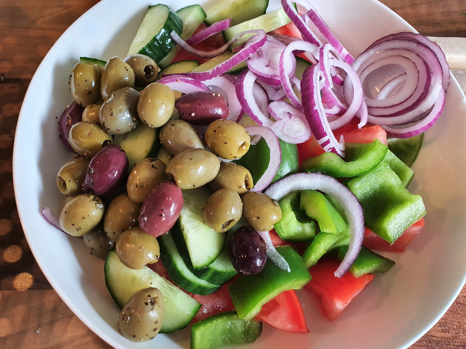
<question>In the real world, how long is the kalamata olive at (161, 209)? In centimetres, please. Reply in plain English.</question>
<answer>It's about 2.4 centimetres long.</answer>
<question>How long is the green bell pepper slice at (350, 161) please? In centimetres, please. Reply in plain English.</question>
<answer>That's around 4.5 centimetres.</answer>
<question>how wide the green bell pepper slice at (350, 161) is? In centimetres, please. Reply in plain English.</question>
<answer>roughly 1.6 centimetres</answer>
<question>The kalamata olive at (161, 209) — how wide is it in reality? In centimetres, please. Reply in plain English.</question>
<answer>About 1.6 centimetres, judging by the image.</answer>
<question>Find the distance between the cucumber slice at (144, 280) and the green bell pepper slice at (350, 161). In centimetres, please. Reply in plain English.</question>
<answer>I get 11.9 centimetres.</answer>
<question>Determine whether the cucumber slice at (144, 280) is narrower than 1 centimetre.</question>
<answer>No.</answer>
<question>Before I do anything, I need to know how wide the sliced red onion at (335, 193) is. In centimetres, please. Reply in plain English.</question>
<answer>Maybe 4.9 centimetres.</answer>
